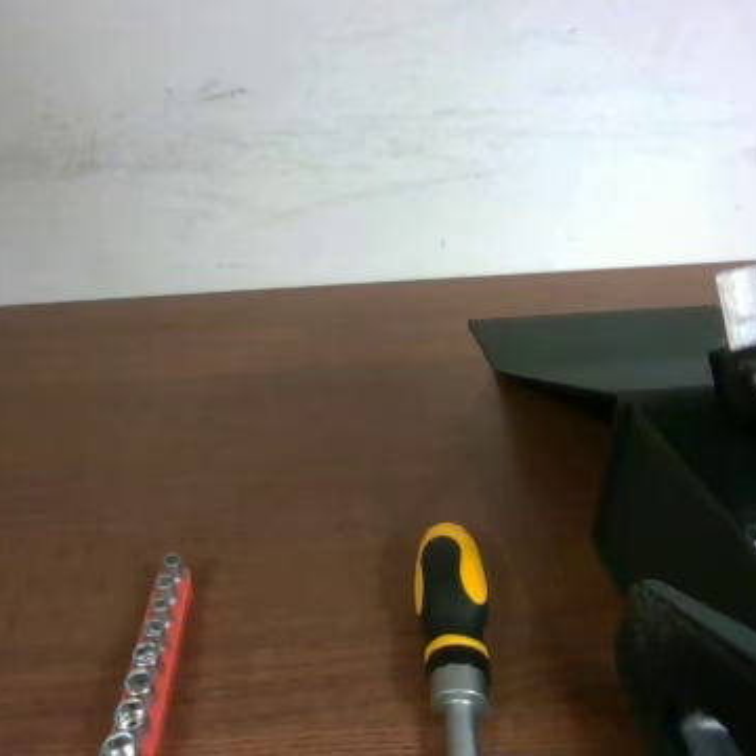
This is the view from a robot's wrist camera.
Input: If the camera stays put, does the socket strip @ <145, 691> need to go right or left to end up horizontally centred?
Output: Right.
Input: Horizontally in the photo, is the path from the screwdriver @ <450, 568> to the socket strip @ <145, 691> to the right or to the left?
Output: Left.
Input: quick one: in the image, would the socket strip @ <145, 691> go down or up to get to the screwdriver @ <450, 568>?
Output: Up.
